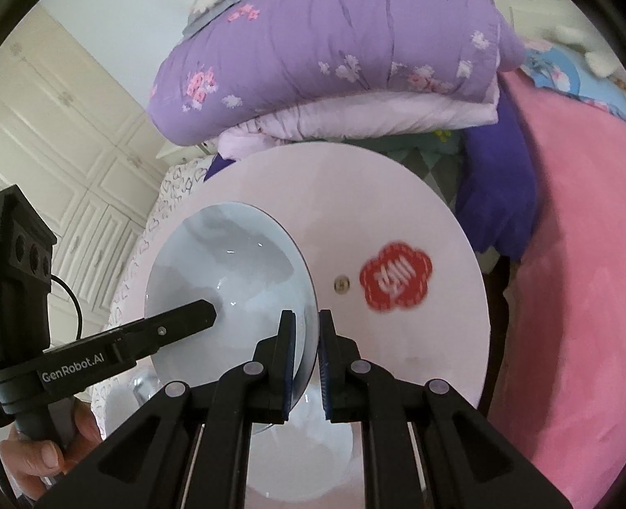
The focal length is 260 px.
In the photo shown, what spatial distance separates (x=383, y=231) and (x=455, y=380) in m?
0.17

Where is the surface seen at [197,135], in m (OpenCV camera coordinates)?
(-0.343, -0.355, 0.645)

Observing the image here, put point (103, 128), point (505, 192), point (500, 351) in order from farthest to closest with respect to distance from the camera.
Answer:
point (103, 128) > point (500, 351) > point (505, 192)

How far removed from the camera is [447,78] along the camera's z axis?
32.4 cm

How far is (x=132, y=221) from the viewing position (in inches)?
61.59

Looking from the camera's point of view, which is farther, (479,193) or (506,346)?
(506,346)

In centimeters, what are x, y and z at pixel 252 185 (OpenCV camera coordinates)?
(-9.8, -11.3, 39.5)

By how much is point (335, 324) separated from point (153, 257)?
0.39m

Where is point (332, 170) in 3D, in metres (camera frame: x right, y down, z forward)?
(0.028, -0.117, 0.340)

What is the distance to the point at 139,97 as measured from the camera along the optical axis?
1327 millimetres

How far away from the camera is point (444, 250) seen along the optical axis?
232 millimetres

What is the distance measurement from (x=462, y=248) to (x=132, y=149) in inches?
83.03

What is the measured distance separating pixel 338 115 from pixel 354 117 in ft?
0.14

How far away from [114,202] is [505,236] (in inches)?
84.30

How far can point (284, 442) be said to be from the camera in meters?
0.21

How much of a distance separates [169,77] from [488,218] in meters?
0.90

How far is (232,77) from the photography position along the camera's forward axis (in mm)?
436

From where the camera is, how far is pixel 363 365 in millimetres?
78

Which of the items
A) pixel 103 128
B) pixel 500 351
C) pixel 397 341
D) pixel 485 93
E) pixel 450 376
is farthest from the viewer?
pixel 103 128

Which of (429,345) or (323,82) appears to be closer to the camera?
(429,345)

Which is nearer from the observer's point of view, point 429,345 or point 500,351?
point 429,345

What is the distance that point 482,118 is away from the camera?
40.2 centimetres

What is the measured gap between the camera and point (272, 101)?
0.49 m
